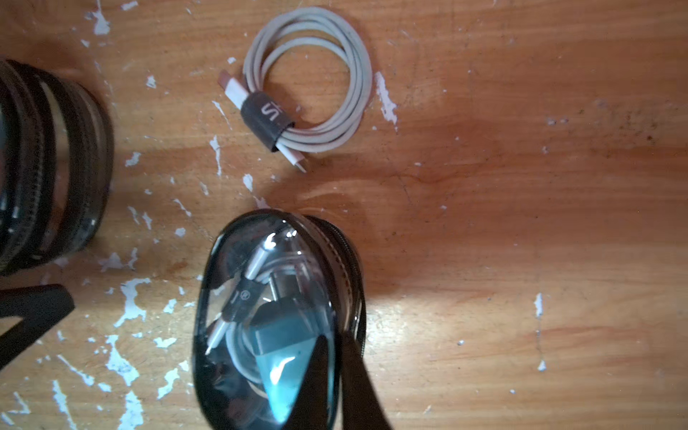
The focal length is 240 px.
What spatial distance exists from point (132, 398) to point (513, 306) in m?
0.241

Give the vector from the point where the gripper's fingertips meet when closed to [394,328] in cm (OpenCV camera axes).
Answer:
(3.4, 1.5, 4.8)

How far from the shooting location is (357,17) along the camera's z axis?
0.450 ft

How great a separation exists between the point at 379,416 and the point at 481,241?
0.111 metres

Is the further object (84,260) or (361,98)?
(84,260)

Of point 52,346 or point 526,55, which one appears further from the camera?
point 52,346

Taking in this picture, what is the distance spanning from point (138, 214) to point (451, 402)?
21.9cm

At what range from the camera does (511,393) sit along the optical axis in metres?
0.142

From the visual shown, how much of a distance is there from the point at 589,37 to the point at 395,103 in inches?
4.32

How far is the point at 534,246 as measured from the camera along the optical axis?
0.137 meters

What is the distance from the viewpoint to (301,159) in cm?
13.4

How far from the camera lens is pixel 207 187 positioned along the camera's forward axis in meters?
0.146

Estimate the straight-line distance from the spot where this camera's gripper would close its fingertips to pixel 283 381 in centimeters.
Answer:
2.5

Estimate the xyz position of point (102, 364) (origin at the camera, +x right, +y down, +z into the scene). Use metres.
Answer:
(-0.150, 0.093, 0.154)

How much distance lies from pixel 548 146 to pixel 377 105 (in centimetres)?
9.9

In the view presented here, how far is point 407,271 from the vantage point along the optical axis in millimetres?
141

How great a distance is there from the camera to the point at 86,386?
0.509 feet

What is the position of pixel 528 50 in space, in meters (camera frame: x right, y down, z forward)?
(0.107, -0.082, 0.133)

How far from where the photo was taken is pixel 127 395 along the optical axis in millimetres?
154

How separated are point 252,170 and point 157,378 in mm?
138

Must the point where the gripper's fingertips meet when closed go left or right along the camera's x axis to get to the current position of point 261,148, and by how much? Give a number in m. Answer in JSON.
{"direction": "left", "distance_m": 0.045}

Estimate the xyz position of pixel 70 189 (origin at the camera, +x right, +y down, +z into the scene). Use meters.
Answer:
(-0.144, -0.010, 0.130)

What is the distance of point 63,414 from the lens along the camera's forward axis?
15.7cm

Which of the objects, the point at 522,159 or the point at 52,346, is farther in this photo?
the point at 52,346

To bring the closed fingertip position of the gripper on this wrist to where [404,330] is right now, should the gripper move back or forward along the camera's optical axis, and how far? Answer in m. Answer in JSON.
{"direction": "forward", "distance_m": 0.048}
